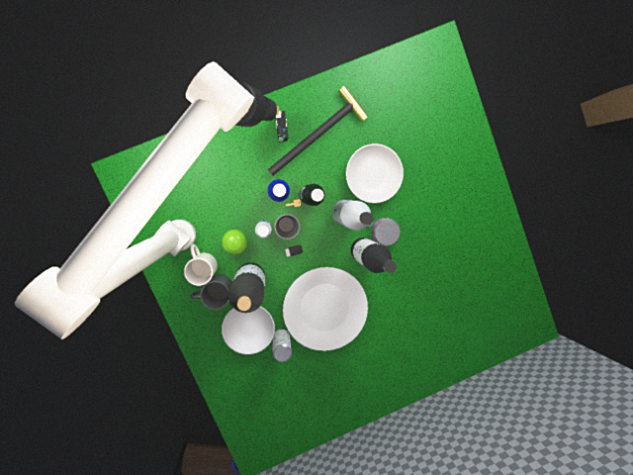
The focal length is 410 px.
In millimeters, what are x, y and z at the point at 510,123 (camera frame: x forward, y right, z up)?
(2066, 988, 581)

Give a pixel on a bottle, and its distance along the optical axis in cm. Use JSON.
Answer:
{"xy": [247, 288], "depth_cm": 97.4}

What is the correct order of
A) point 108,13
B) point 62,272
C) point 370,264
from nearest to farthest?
point 62,272 < point 370,264 < point 108,13

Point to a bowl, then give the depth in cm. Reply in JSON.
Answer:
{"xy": [374, 173], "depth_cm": 124.2}

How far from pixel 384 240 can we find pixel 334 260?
16.4 centimetres

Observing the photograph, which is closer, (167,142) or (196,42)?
(167,142)

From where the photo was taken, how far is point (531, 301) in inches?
53.18

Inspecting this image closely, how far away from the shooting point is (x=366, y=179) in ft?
4.073

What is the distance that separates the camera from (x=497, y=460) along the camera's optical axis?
1.000 m

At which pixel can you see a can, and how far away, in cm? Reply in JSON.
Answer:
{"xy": [386, 232], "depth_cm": 123.4}

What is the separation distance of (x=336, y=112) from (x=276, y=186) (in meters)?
0.357

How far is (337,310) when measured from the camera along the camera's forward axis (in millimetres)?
1276

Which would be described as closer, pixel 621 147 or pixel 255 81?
pixel 255 81

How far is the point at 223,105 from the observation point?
0.582 meters

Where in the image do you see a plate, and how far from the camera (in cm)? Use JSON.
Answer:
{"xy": [325, 309], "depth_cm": 127.1}

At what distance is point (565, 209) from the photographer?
2.150m

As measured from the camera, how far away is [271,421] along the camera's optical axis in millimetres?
1295

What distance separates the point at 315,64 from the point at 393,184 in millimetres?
984

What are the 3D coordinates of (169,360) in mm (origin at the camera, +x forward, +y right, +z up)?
(2004, -724, -607)

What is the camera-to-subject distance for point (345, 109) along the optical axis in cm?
119.1

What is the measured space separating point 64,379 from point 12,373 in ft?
0.772
